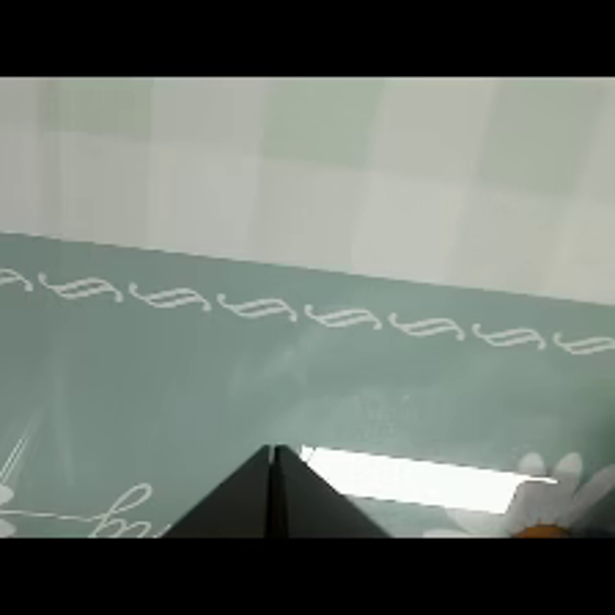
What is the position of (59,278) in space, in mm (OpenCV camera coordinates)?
(-87, -26, 262)

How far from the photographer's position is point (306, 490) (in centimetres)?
15.7

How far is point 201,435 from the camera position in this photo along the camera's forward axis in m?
0.30

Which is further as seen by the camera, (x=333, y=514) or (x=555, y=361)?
(x=555, y=361)

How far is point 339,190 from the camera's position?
0.25 meters

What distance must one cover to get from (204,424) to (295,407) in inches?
1.71

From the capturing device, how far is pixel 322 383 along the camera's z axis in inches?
11.39

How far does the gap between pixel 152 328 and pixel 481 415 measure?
0.16m

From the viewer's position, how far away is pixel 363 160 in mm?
246

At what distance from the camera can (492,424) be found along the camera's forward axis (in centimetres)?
30.3

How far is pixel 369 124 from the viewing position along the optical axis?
0.24 metres

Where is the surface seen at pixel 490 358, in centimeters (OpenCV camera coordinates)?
(10.1, 0.8, 28.6)

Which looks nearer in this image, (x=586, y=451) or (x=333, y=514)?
(x=333, y=514)

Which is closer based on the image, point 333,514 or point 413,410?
point 333,514

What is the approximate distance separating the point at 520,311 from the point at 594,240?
0.04 m

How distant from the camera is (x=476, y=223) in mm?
258

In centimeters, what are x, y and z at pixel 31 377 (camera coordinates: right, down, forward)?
(-10.5, 1.6, 28.2)

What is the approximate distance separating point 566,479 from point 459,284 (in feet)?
0.41

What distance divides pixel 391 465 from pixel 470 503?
0.164 feet

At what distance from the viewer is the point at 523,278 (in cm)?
26.9

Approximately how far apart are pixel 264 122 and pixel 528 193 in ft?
0.36
